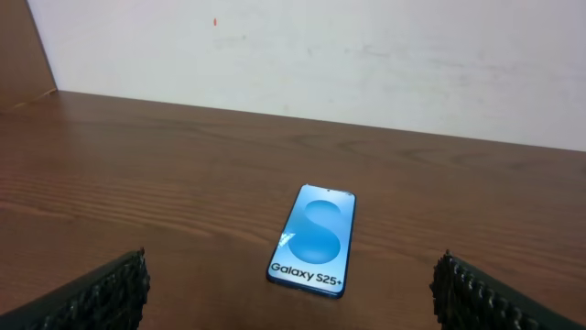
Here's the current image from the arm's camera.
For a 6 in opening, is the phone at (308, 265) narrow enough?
yes

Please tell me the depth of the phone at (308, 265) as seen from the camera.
I'd say 29.1 cm.

